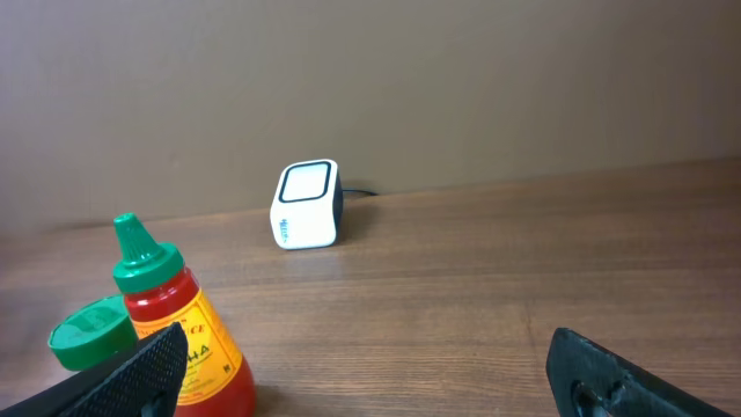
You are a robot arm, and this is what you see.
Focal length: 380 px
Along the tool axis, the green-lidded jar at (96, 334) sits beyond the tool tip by 6.0 inches.
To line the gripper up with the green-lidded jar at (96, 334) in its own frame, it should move 8.4 inches left and 5.6 inches down.
